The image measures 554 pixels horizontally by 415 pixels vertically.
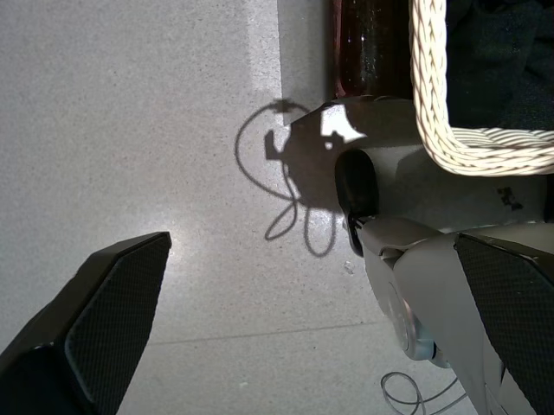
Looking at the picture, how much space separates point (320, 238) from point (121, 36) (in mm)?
449

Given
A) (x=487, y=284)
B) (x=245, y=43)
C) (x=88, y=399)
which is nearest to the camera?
(x=88, y=399)

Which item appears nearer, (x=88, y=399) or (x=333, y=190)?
(x=88, y=399)

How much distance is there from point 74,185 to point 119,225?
0.104 metres

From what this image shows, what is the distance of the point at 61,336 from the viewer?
0.198ft

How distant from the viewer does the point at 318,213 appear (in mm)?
539

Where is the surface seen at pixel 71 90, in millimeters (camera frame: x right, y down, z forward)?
(-333, -200, 550)

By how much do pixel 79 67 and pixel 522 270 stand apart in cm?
64.6

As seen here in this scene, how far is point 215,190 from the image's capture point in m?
0.551

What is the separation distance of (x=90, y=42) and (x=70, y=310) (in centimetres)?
60.4

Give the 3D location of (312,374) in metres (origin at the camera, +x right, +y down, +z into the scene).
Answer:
(0.069, 0.291, 0.592)

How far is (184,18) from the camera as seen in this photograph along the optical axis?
508 mm

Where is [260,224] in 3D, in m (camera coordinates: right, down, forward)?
(-0.020, 0.022, 0.553)

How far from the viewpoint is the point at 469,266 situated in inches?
3.92

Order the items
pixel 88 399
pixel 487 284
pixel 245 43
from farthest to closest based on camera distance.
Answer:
1. pixel 245 43
2. pixel 487 284
3. pixel 88 399

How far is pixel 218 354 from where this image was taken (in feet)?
1.984

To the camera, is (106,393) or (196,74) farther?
(196,74)

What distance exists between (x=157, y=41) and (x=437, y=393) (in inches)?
29.08

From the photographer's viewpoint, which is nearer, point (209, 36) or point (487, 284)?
point (487, 284)

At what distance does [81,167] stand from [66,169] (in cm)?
3.0

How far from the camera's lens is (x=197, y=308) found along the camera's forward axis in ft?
1.947

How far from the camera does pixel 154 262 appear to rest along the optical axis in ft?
0.322

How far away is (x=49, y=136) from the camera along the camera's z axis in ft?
1.869
